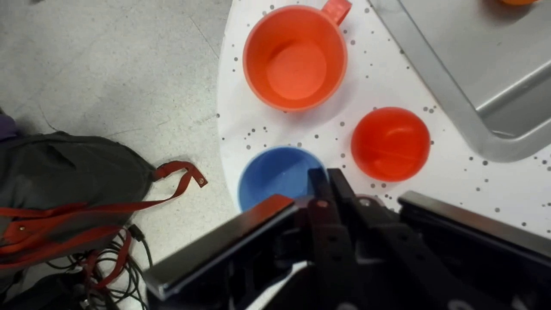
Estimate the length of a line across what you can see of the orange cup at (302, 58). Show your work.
Real size ≈ 5.9 cm
Edges: (242, 58), (347, 58)
Size in the image = 347 − 242 = 105 px
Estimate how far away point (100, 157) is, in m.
0.69
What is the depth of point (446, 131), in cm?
20.2
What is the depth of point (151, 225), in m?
0.86
